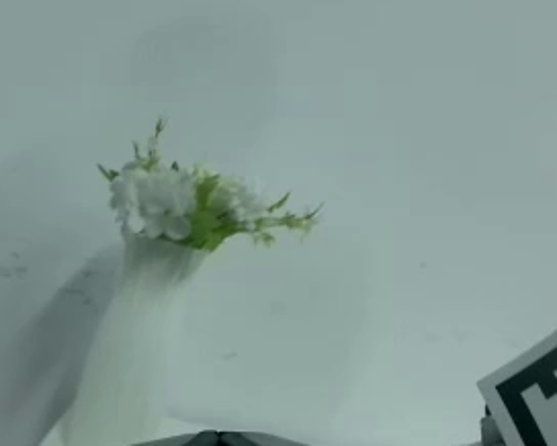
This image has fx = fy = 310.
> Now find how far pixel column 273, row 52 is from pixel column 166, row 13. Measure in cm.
The distance is about 17.2cm.
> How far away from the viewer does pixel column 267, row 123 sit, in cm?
It's roughly 44.0cm from the lens.
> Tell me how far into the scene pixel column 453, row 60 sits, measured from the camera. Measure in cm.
It's about 53.3cm away.
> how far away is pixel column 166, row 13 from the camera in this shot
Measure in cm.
The depth is 42.0cm.
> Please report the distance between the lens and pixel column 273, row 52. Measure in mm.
Estimated at 452mm.
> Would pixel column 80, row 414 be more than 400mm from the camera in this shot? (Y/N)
N
